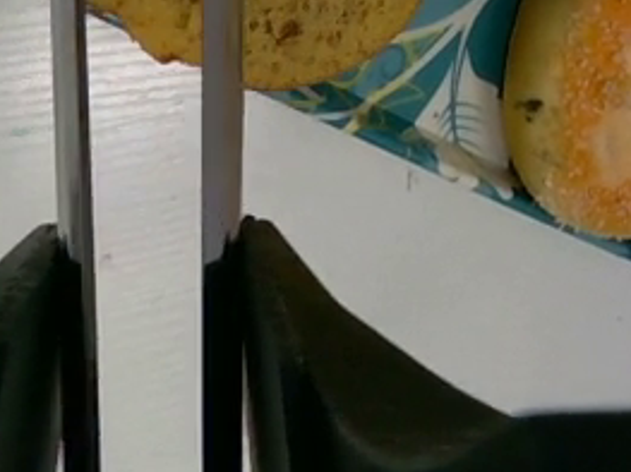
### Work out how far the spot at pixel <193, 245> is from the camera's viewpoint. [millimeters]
260

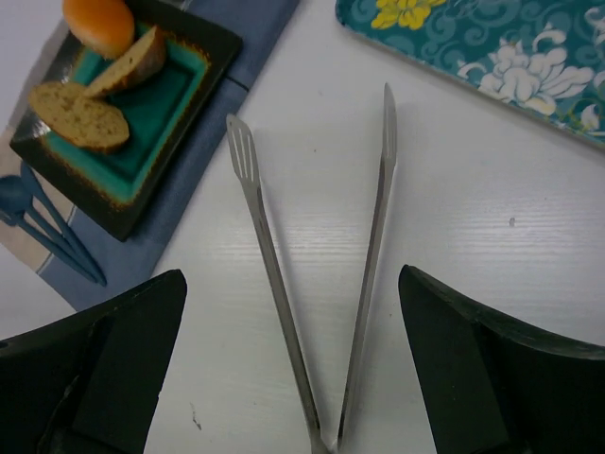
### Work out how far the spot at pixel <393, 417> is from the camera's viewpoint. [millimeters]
256

